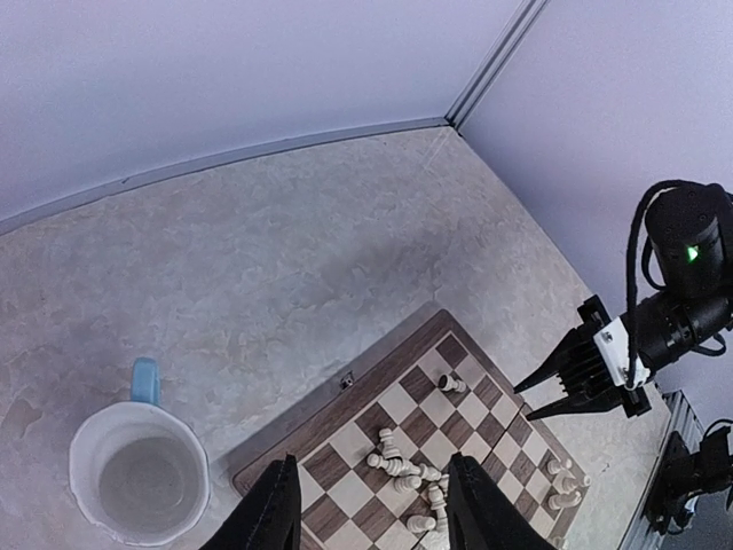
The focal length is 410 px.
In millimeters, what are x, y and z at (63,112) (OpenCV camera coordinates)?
(-295, -158, 292)

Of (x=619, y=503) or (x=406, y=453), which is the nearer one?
(x=406, y=453)

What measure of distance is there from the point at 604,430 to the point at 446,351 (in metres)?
0.298

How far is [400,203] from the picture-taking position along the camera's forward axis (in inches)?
21.86

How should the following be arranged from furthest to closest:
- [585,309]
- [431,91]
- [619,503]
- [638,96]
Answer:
[431,91] > [638,96] > [619,503] > [585,309]

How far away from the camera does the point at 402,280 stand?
47.9 centimetres

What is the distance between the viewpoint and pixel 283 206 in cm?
46.6

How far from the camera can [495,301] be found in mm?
525

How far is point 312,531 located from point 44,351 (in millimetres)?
274

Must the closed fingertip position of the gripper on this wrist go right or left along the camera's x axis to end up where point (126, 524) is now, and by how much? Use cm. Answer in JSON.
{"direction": "left", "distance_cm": 14.1}

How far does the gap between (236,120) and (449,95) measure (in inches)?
17.60

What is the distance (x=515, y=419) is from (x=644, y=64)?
0.592 meters

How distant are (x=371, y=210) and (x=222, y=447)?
342mm

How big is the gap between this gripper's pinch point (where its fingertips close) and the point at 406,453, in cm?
26.6

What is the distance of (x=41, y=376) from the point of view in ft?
0.854

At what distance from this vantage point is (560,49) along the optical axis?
0.592 meters

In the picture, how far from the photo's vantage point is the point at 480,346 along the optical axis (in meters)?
0.471

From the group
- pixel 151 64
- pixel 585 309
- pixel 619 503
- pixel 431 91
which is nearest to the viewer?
pixel 585 309

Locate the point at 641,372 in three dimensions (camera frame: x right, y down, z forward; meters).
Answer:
(0.173, 0.061, 0.210)

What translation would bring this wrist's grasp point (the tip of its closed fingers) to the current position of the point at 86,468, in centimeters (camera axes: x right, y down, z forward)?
(-16.7, 6.3, 8.6)

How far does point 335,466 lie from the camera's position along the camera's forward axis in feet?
1.004

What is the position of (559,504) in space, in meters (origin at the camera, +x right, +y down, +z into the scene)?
(0.202, 0.241, 0.347)

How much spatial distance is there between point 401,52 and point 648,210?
444 mm

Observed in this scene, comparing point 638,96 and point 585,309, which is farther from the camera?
point 638,96

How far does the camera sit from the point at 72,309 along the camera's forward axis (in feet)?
0.990

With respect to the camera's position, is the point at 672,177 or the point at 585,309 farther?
the point at 672,177

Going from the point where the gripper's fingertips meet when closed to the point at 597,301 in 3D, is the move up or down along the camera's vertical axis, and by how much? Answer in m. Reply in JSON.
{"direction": "up", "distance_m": 0.029}
